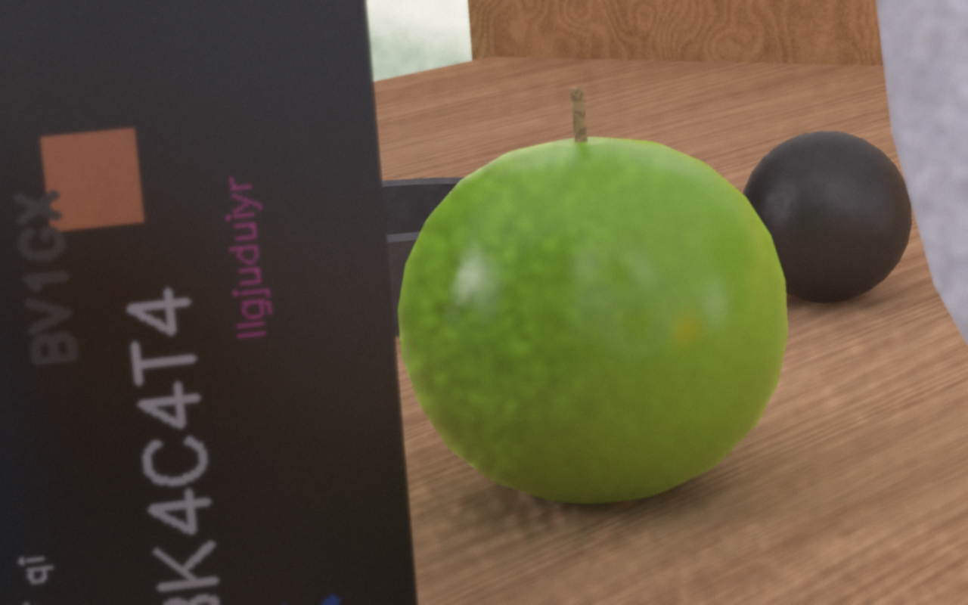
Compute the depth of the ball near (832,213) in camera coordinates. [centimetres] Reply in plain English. Roughly 62.7 centimetres.
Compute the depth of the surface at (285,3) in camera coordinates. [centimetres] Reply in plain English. Roughly 32.4 centimetres.
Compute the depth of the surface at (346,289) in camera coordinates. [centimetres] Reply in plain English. Roughly 33.3 centimetres.
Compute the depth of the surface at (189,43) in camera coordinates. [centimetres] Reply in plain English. Roughly 32.3 centimetres.
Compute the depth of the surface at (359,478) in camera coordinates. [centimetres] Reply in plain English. Roughly 33.8 centimetres.
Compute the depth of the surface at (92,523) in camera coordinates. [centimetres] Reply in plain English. Roughly 33.2 centimetres.
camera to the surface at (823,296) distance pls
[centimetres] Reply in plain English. 64.1 centimetres or so.
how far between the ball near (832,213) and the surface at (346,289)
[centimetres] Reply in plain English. Close to 31.2 centimetres.
